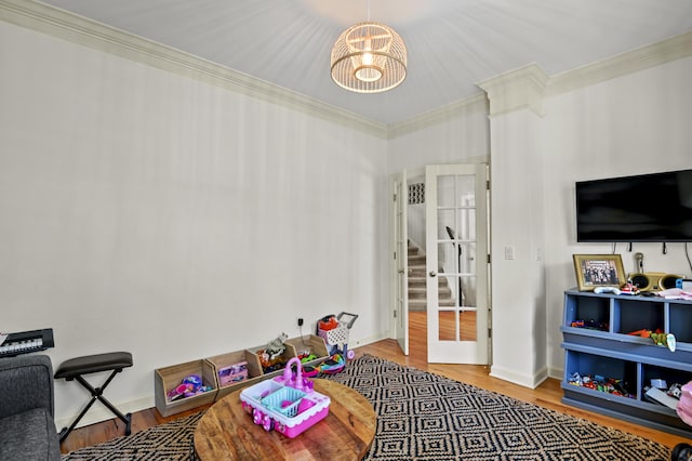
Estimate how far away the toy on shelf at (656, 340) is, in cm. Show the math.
Edges: (629, 333), (675, 350)
Physical span ≈ 32.0 cm
Apparent span = √((675 - 629)² + (350 - 333)²) = 49 px
Focal length ≈ 350 px
Depth = focal length × physical span / apparent span = 350 × 32.0 / 49 = 228.6 cm
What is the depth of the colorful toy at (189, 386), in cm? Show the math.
Edges: (167, 399), (212, 388)
Physical span ≈ 35.7 cm
Apparent span = √((212 - 167)² + (399 - 388)²) = 46 px
Depth = focal length × physical span / apparent span = 350 × 35.7 / 46 = 271.6 cm
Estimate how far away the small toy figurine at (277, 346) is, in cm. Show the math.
Edges: (264, 353), (288, 335)
Physical span ≈ 26.9 cm
Apparent span = √((288 - 264)² + (353 - 335)²) = 30 px
Depth = focal length × physical span / apparent span = 350 × 26.9 / 30 = 313.8 cm
